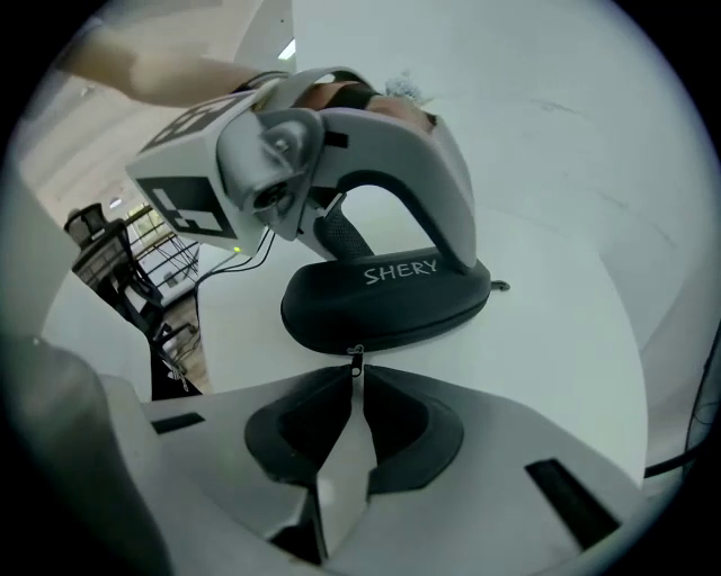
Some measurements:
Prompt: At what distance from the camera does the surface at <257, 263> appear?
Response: About 24.0 centimeters from the camera.

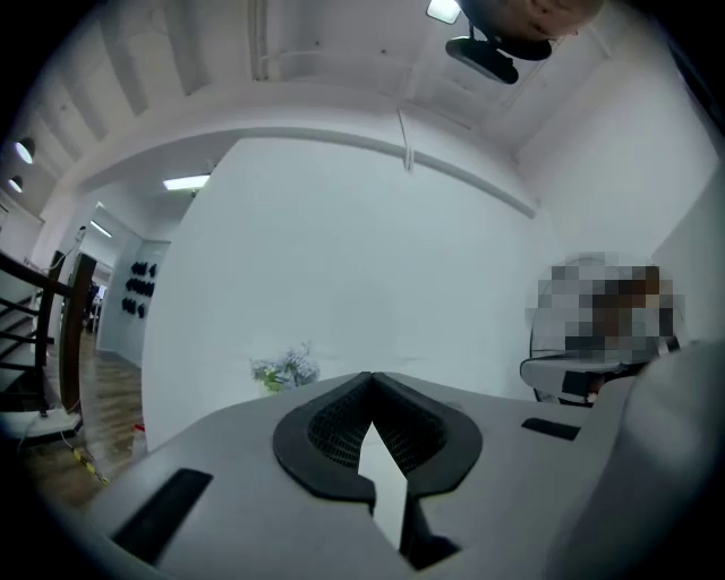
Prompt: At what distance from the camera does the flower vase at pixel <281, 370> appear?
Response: About 32.8 centimeters from the camera.

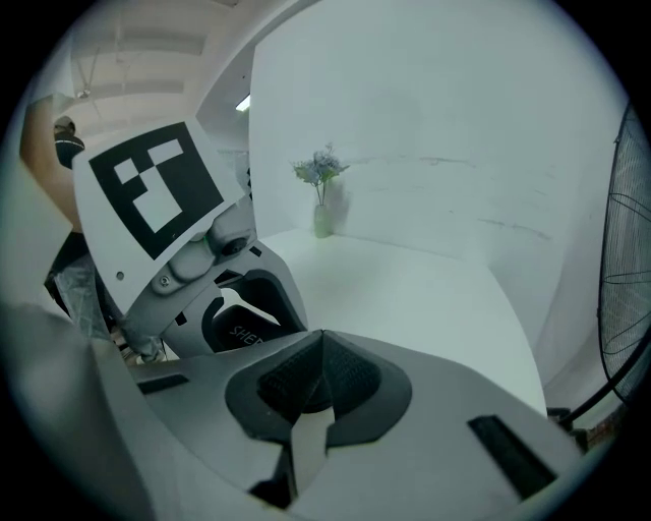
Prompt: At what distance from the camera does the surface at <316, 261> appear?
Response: About 41.9 centimeters from the camera.

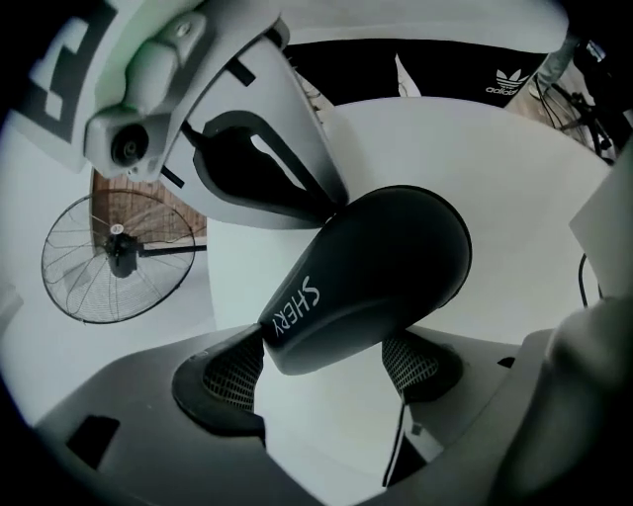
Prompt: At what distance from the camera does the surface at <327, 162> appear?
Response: About 7.0 centimeters from the camera.

